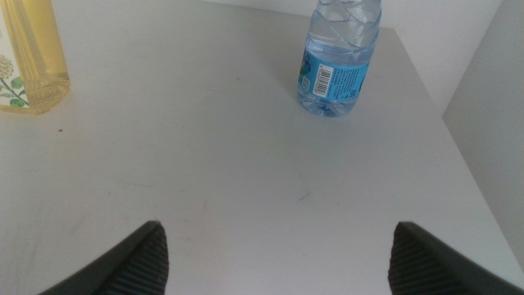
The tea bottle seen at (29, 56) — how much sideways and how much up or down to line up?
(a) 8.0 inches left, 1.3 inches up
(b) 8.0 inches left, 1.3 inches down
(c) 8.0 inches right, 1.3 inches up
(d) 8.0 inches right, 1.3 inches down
a
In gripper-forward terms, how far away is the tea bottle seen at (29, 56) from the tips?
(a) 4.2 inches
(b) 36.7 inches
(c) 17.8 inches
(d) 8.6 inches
d
